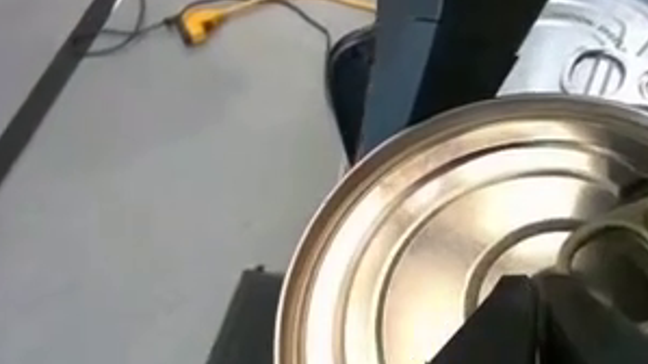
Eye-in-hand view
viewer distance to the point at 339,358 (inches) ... 4.7
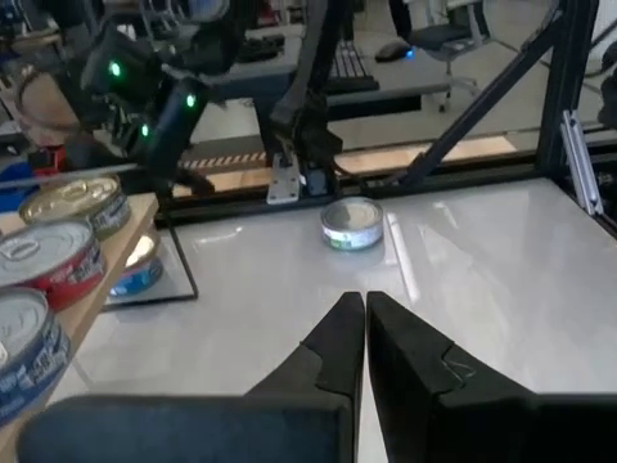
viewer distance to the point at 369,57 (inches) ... 44.5
